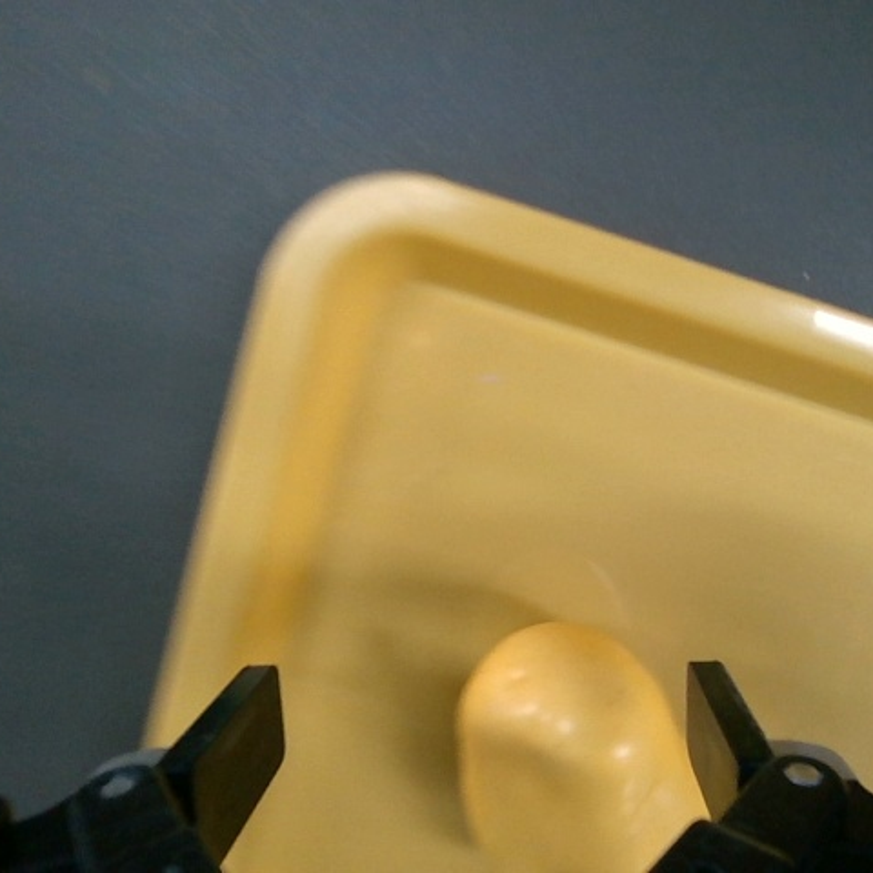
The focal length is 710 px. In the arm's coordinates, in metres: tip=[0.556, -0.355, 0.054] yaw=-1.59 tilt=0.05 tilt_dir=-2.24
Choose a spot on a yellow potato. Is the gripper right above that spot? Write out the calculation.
Yellow potato: at (570, 735)
Spot straight below the gripper: (489, 660)
Error right in the image ≈ 0.020 m
Error up in the image ≈ -0.012 m
Image right, in the arm's axes = (cos(yaw), sin(yaw)) = (cos(-1.59), sin(-1.59)) = (-0.019, -1.000)
Image up, in the arm's axes = (-sin(yaw), cos(yaw)) = (1.000, -0.019)
Move = error right × image right + error up × image up = 0.020 × (-0.019, -1.000) + (-0.012) × (1.000, -0.019) = (-0.012, -0.020) m
New position = tip + move = (0.556, -0.355) + (-0.012, -0.020) = (0.544, -0.375) m
Distance to move = √((-0.012)² + (-0.020)²) = 0.023 m
Lined up (within 0.02 m)? 0.023 ≥ 0.02, so no
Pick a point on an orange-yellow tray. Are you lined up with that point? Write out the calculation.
Orange-yellow tray: at (491, 455)
Spot straight below the gripper: (489, 660)
Error right in the image ≈ 0.002 m
Error up in the image ≈ 0.053 m
Image right, in the arm's axes = (cos(yaw), sin(yaw)) = (cos(-1.59), sin(-1.59)) = (-0.019, -1.000)
Image up, in the arm's axes = (-sin(yaw), cos(yaw)) = (1.000, -0.019)
Move = error right × image right + error up × image up = 0.002 × (-0.019, -1.000) + 0.053 × (1.000, -0.019) = (0.053, -0.003) m
New position = tip + move = (0.556, -0.355) + (0.053, -0.003) = (0.609, -0.358) m
Distance to move = √(0.053² + (-0.003)²) = 0.053 m
Lined up (within 0.02 m)? 0.053 ≥ 0.02, so no
